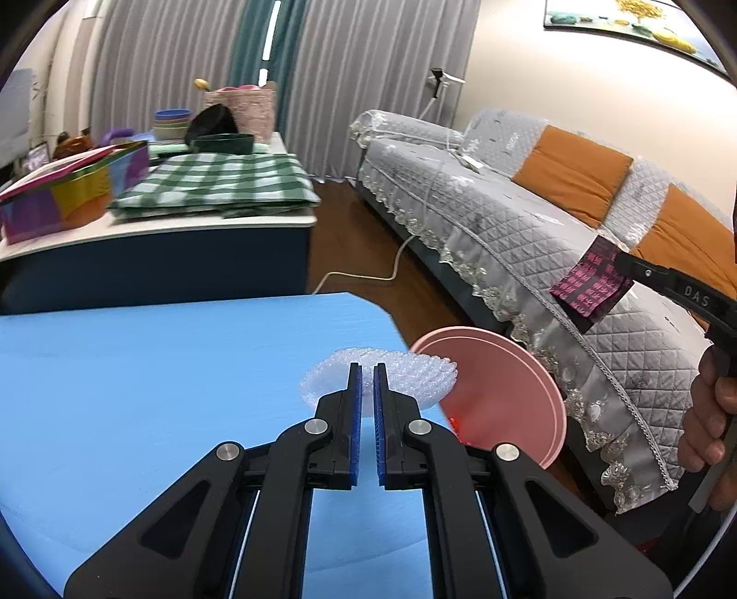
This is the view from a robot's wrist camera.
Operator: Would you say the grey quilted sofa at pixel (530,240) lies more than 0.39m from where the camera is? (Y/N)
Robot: Y.
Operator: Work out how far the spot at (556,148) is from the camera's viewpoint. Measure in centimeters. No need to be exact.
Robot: 94cm.
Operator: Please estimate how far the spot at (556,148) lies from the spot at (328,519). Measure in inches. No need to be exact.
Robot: 57in.
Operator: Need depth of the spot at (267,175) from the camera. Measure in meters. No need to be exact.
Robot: 0.36m.
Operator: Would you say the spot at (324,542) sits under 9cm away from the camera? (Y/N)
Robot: N.
